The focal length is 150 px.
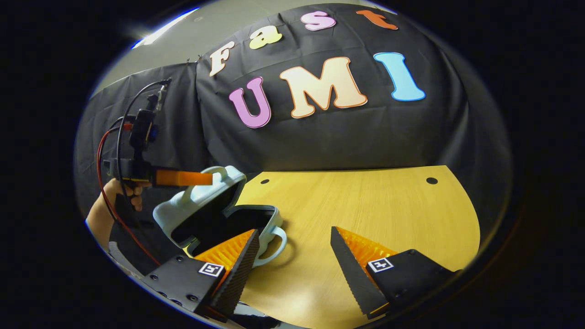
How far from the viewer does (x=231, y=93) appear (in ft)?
2.382

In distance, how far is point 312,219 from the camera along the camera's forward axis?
478 millimetres

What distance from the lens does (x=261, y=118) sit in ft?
2.437

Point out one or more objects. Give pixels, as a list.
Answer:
- suitcase (215, 205)

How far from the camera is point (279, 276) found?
0.283m

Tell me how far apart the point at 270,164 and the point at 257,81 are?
22.39 inches

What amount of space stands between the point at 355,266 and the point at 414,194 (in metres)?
0.529

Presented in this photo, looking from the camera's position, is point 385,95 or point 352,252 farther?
point 385,95

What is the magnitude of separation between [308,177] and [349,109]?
43.9cm

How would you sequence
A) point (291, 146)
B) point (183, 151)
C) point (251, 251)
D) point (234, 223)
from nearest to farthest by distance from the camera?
1. point (251, 251)
2. point (234, 223)
3. point (291, 146)
4. point (183, 151)

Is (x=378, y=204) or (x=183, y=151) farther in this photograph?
(x=183, y=151)

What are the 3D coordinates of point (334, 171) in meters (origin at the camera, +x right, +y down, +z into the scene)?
(0.223, 0.020, 0.758)

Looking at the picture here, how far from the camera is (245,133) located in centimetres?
83.7

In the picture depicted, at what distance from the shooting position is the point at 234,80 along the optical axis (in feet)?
2.264

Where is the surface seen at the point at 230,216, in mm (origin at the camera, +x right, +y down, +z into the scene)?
(-240, 214, 502)

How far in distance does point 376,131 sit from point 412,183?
1.002 ft

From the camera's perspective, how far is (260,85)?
0.651 metres

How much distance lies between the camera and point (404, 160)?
566 millimetres
